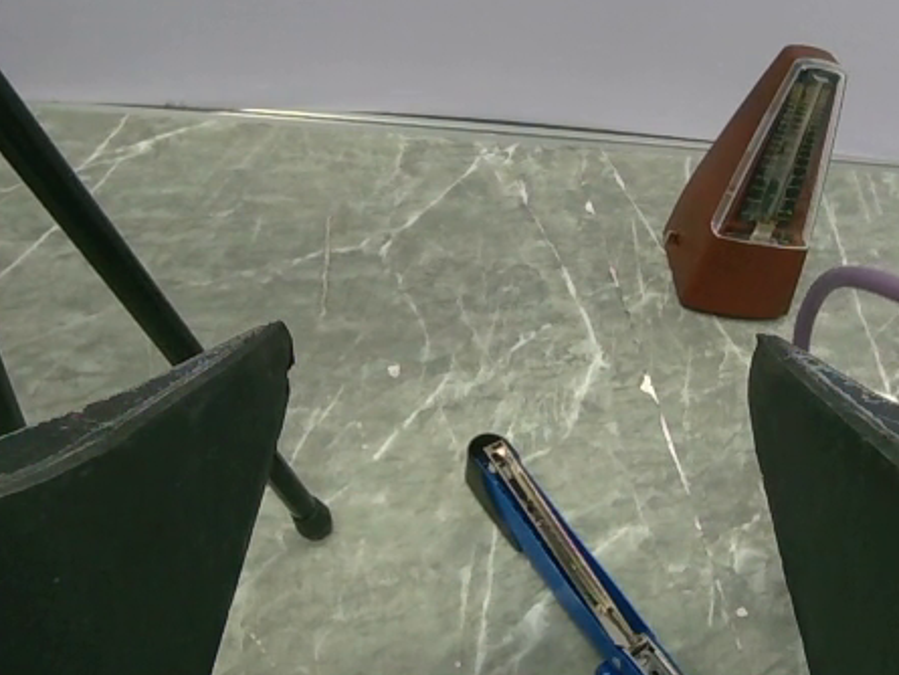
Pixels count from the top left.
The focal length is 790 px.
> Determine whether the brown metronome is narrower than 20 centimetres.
yep
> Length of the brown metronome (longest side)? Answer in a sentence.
In real life, the brown metronome is about 20.8 centimetres long.
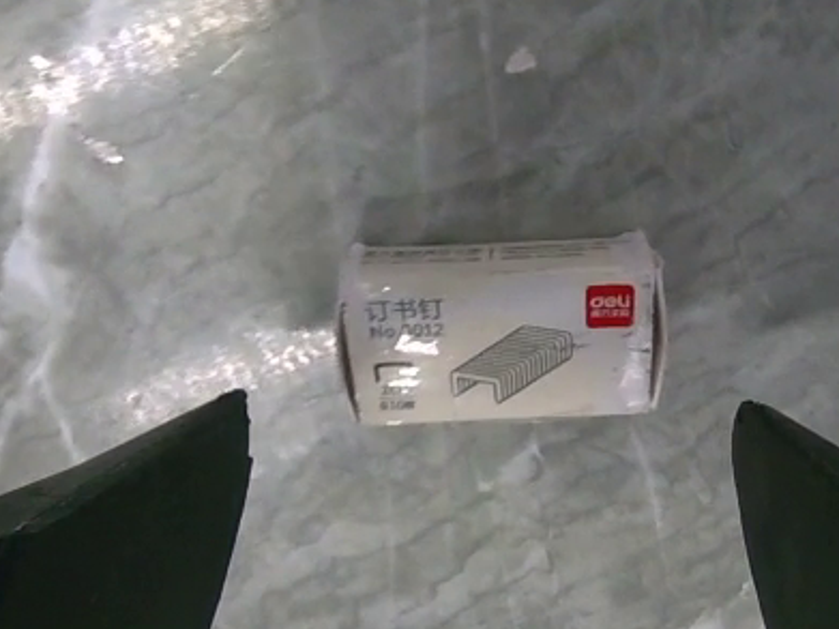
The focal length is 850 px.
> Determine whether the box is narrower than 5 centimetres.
yep
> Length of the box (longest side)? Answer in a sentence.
In real life, the box is about 5.8 centimetres long.
